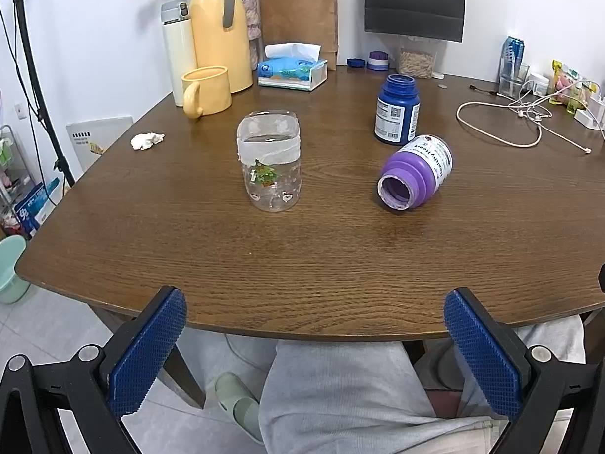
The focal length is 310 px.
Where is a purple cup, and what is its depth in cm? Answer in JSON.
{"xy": [415, 173], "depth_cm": 31.4}
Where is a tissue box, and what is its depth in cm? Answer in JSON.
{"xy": [292, 72], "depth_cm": 62.8}
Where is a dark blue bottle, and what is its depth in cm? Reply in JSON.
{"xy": [396, 109], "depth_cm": 41.6}
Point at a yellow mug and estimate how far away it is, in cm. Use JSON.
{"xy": [206, 90], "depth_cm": 53.7}
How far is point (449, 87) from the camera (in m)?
0.726
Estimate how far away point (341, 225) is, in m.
0.338
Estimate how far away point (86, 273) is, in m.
0.276
